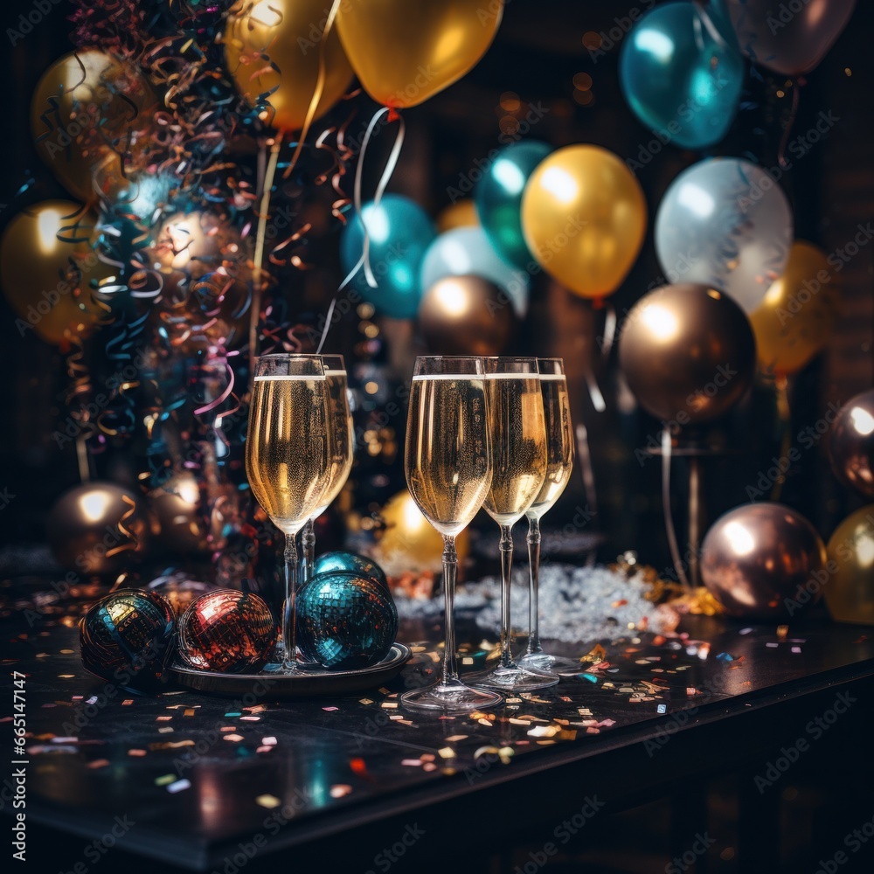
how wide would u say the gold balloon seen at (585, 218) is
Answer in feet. 0.8 ft
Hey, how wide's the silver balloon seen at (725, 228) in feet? 0.9 ft
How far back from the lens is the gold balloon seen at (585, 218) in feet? 10.7 ft
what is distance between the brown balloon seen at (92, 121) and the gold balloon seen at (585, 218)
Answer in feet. 3.5 ft
